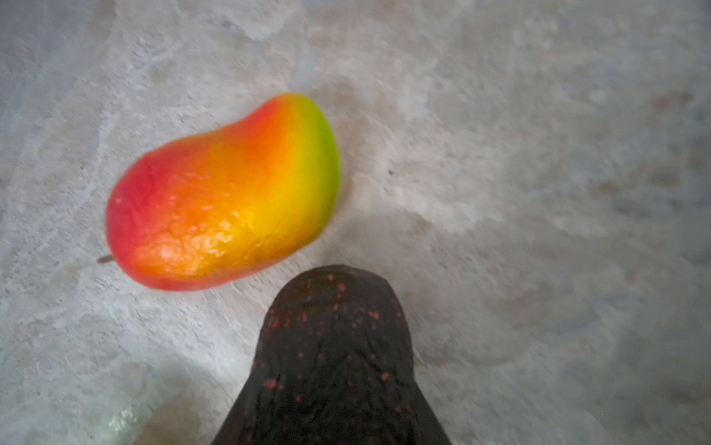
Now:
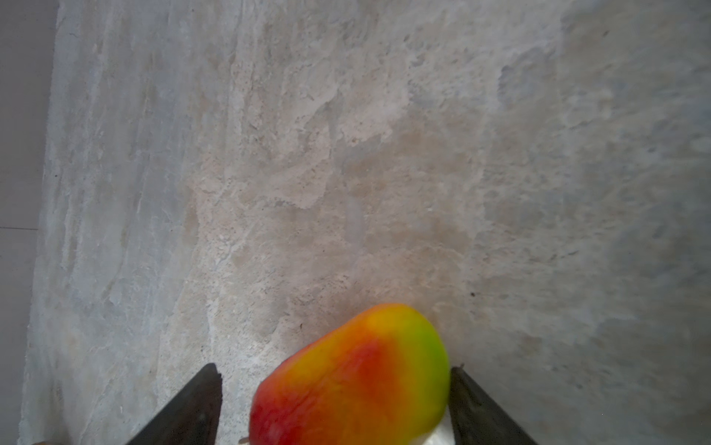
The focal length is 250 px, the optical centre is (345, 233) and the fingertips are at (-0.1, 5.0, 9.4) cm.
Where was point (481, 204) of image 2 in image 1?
[425, 91]
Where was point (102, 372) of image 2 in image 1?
out of view
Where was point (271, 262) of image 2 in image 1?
[197, 88]
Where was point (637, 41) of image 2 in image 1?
out of view
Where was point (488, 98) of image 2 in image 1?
out of view
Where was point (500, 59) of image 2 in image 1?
out of view
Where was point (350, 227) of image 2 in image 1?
[297, 76]
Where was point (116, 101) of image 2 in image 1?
out of view
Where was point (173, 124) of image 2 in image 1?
out of view
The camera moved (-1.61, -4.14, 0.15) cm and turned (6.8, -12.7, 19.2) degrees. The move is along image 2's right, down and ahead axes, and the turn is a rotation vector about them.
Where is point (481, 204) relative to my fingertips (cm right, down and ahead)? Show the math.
In image 1: (425, 91)
Lens distortion: small
With the camera's turn undone = (425, 91) rotated by (-6.8, 12.7, -19.2) degrees = (434, 91)
Parallax in y = 91 − 204 = -113 px
Pixels from centre = 91 − 233 = -142 px
Depth = (focal length × move down − pixels from centre × move ahead) / parallax = (250 × (-4.14) − (-142) × 0.15) / (-113) = (-1035 − (-21.3)) / (-113) = -1013.7 / (-113) = 9.0 cm
Right of the camera = (x − centre x) × depth / focal length = (481 − 345) × 9.0 / 250 = 4.9 cm
Down from the camera = (y − centre y) × depth / focal length = (204 − 233) × 9.0 / 250 = -1.0 cm
Offset = (right, down, depth) − fingertips = (4.9, -1.0, 9.0) − (-0.1, 5.0, 9.4) = (5.0, -6.0, -0.4) cm
If I closed now, would that point be between the fingertips? no
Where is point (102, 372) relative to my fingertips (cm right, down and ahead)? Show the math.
In image 1: out of view, so can't triangulate
Depth ≈ 20.0 cm
Right of the camera ≈ -19.6 cm
Down from the camera ≈ 10.4 cm
Offset = (right, down, depth) − fingertips = (-19.6, 10.4, 20.0) − (-0.1, 5.0, 9.4) = (-19.5, 5.4, 10.6) cm
If I closed now, would that point be between the fingertips? no
